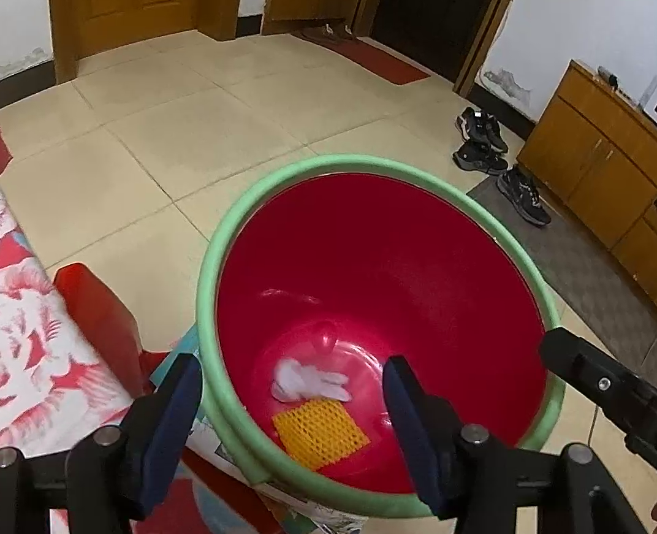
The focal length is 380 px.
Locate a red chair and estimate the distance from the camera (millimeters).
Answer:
(99, 313), 251 millimeters

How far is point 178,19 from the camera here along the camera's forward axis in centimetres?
161.7

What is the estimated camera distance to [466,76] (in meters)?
1.91

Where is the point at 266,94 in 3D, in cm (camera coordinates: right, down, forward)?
(-24.2, -70.1, 139.8)

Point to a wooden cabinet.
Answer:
(626,184)

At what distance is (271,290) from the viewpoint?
0.36 meters

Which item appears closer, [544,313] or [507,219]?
[544,313]

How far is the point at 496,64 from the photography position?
175.0 cm

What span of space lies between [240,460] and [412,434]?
12.1cm

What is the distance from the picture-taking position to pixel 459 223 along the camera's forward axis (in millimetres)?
297

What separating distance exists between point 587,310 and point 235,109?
4.760 ft

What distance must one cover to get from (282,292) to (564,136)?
1.45 meters

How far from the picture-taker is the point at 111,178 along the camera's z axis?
3.044 feet

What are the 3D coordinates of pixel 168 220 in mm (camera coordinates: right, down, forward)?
(-403, -119, 891)

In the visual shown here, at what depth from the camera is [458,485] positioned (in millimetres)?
67

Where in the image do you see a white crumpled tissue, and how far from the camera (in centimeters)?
(307, 381), 40.6 centimeters

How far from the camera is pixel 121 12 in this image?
51.99 inches

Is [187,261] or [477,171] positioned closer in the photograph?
[187,261]

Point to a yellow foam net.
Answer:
(320, 431)

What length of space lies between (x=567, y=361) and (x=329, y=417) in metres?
0.31

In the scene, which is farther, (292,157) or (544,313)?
(292,157)

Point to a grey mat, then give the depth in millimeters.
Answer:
(602, 289), 1174 millimeters
